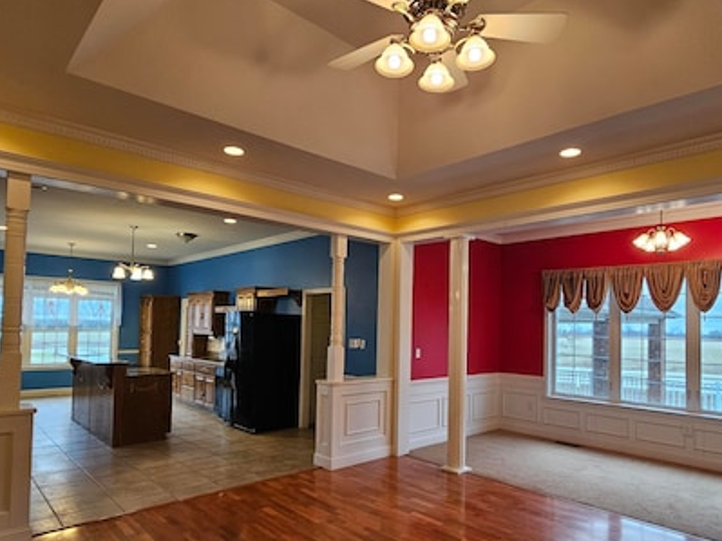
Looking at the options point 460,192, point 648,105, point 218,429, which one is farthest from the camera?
point 218,429

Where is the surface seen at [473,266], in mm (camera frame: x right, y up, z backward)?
(1540, 20, -6538)

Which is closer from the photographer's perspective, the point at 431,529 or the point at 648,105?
the point at 648,105

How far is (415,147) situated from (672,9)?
1.93m

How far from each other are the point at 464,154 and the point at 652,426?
13.1 feet

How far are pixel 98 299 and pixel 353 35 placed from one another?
30.3 ft

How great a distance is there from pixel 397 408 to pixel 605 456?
245 centimetres

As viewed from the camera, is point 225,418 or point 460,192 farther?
point 225,418

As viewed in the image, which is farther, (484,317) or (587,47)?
(484,317)

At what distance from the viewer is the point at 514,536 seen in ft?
10.4

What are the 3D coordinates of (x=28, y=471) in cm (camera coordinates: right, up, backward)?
(-213, -131, -316)

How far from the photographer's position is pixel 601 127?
3125 mm

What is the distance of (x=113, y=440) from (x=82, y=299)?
18.6 feet

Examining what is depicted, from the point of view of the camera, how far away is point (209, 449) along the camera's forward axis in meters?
5.53

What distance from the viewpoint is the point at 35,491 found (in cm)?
411

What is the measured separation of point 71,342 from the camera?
10.2 metres

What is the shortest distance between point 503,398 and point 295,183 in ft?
14.1

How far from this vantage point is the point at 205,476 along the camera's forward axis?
14.9ft

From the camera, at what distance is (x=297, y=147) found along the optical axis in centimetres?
364

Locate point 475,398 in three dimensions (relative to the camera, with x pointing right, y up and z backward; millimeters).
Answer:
(1570, -1770, -6423)

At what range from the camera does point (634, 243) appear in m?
5.37

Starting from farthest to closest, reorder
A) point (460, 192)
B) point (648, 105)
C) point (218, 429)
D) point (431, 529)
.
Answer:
1. point (218, 429)
2. point (460, 192)
3. point (431, 529)
4. point (648, 105)

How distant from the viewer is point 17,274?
10.9ft
